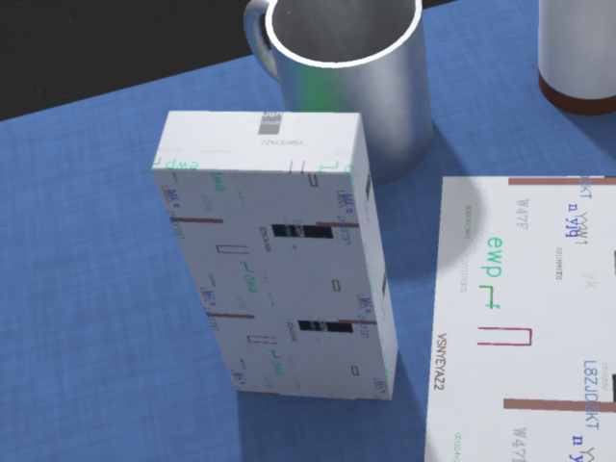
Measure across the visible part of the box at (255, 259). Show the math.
True span ≈ 9.1 cm
Edge pixels: (189, 270), (380, 240)
Span in pixels = √((380 − 189)² + (270 − 240)²) = 193 px
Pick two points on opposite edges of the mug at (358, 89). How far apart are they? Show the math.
True span ≈ 8.5 cm
Edge pixels: (283, 96), (427, 83)
Span in pixels = √((427 − 283)² + (96 − 83)²) = 145 px
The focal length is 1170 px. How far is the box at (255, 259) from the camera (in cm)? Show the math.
Distance from the camera = focal length × true span ÷ span in pixels = 1170 × 9.1 ÷ 193 = 55.2 cm
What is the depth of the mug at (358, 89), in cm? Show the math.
Distance from the camera = focal length × true span ÷ span in pixels = 1170 × 8.5 ÷ 145 = 68.6 cm
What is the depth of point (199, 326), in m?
0.668
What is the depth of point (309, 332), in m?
0.576
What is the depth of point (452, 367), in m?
0.628
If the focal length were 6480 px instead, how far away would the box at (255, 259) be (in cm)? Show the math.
Distance from the camera = focal length × true span ÷ span in pixels = 6480 × 9.1 ÷ 193 = 305.5 cm
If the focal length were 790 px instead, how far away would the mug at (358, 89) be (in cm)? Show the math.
Distance from the camera = focal length × true span ÷ span in pixels = 790 × 8.5 ÷ 145 = 46.3 cm
